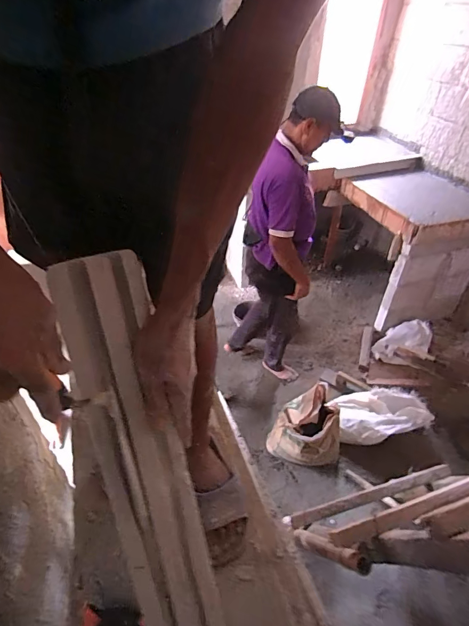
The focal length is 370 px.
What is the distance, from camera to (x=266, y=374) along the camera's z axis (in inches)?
98.52

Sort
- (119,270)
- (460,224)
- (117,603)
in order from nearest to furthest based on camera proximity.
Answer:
(119,270), (117,603), (460,224)

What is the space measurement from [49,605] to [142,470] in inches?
53.45

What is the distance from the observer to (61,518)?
5.141 ft

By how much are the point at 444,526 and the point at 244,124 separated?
0.857m

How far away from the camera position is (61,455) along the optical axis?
206.2 centimetres

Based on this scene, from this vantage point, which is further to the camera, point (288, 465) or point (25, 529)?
point (288, 465)

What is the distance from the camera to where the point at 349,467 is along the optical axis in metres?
2.079

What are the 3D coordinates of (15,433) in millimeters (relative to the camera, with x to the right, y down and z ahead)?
(-735, 403, 1201)

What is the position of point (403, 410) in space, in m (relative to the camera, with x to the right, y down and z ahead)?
(0.945, 0.542, 2.194)

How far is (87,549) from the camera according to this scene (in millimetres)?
722

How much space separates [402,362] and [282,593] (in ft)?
7.433

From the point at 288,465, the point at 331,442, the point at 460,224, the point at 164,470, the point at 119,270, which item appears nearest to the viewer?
the point at 119,270

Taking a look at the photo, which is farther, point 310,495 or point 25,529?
point 310,495

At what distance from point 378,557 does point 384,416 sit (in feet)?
4.350

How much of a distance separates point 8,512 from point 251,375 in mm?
1654

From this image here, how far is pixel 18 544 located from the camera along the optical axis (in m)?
1.052

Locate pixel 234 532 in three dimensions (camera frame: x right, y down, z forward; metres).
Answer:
(-0.002, 0.414, 0.716)

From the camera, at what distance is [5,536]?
0.998 metres

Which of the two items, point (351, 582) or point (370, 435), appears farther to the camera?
point (370, 435)

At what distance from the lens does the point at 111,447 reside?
1.375 feet

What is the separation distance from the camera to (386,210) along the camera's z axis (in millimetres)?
2696

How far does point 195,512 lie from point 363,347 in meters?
2.541
